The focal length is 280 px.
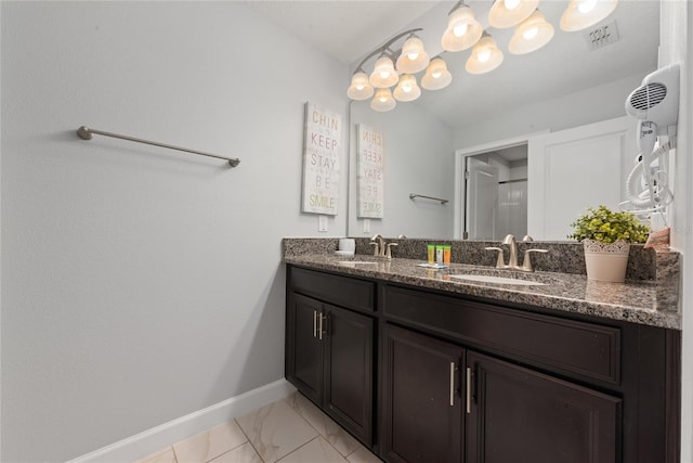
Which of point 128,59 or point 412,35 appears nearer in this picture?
point 128,59

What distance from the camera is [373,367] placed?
46.2 inches

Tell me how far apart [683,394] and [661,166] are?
2.38 ft

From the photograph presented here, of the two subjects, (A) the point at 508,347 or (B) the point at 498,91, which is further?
(B) the point at 498,91

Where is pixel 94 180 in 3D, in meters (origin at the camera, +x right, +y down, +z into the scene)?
(-1.05, -0.21, 1.15)

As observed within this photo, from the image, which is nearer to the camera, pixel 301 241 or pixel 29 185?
pixel 29 185

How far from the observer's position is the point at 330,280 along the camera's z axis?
1.38m

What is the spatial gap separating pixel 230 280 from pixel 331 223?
79 cm

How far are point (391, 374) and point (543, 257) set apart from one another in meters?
0.82

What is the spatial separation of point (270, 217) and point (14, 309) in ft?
3.54

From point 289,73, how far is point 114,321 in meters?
1.66

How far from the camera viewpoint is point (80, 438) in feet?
3.70

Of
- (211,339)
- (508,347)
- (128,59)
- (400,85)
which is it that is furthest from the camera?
(400,85)

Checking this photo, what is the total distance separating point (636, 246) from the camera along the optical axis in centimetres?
98

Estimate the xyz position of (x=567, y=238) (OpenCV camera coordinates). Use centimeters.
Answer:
(94, 3, 118)

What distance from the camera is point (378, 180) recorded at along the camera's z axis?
2.03 meters

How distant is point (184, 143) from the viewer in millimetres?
1388

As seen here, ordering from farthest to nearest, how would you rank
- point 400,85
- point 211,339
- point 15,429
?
point 400,85 > point 211,339 > point 15,429

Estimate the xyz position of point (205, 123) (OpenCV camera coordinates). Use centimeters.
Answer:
(-74, -57, 145)

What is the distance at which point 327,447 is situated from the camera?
1.32m

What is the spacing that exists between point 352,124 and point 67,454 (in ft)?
7.52

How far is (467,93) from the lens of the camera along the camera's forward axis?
1545mm

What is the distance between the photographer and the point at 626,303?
2.06 feet
